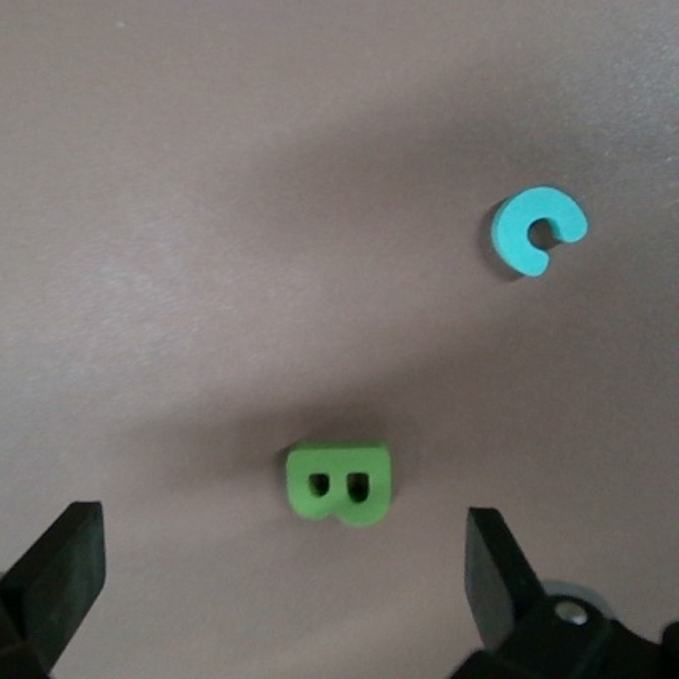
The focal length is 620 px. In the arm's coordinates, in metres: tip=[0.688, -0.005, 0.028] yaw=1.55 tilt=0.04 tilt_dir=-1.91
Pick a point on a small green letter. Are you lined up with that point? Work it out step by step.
Small green letter: pixel (336, 479)
Going straight down, the gripper lands at: (293, 504)
Offset right in the picture: about 0.013 m
Offset up in the picture: about 0.007 m
Picture right, in the arm's axes = (cos(yaw), sin(yaw)) = (cos(1.55), sin(1.55)) = (0.021, 1.000)
Picture up, in the arm's axes = (-sin(yaw), cos(yaw)) = (-1.000, 0.021)
Move = offset right * picture right + offset up * picture up = 0.013 * (0.021, 1.000) + 0.007 * (-1.000, 0.021) = (-0.007, 0.013) m
Target = tip + move = (0.688, -0.005) + (-0.007, 0.013) = (0.681, 0.008) m
Length of the move = sqrt((-0.007)^2 + 0.013^2) = 0.015 m
Lined up (within 0.02 m)? 0.015 < 0.02, so yes
